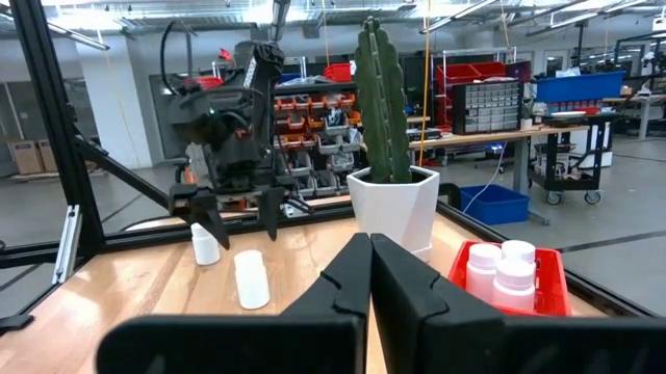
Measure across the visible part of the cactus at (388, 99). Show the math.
Physical size ≈ 6.6 cm
Opposite edges: (359, 102), (404, 98)
Size in pixels = √((404 - 359)² + (102 - 98)²) = 45 px
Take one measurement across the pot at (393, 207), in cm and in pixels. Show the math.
Physical size ≈ 12.4 cm
Opposite edges: (352, 205), (434, 215)
Size in pixels = √((434 - 352)² + (215 - 205)²) = 83 px
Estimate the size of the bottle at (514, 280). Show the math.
Physical size ≈ 5.1 cm
Opposite edges: (511, 308), (517, 260)
Size in pixels = √((517 - 511)² + (308 - 260)²) = 48 px
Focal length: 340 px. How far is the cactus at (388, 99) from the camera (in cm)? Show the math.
Depth = focal length · physical size / size in pixels = 340 · 6.6 / 45 = 49.9 cm
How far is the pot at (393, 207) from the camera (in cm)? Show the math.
Depth = focal length · physical size / size in pixels = 340 · 12.4 / 83 = 50.8 cm
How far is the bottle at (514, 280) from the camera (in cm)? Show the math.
Depth = focal length · physical size / size in pixels = 340 · 5.1 / 48 = 36.1 cm
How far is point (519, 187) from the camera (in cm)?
303.2
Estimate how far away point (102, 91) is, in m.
4.860
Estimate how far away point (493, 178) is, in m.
3.276
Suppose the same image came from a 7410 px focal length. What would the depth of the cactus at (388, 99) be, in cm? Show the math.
Depth = focal length · physical size / size in pixels = 7410 · 6.6 / 45 = 1086.8 cm
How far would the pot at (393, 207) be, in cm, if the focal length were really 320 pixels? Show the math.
Depth = focal length · physical size / size in pixels = 320 · 12.4 / 83 = 47.8 cm
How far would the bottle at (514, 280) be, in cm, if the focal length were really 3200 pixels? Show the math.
Depth = focal length · physical size / size in pixels = 3200 · 5.1 / 48 = 340.0 cm
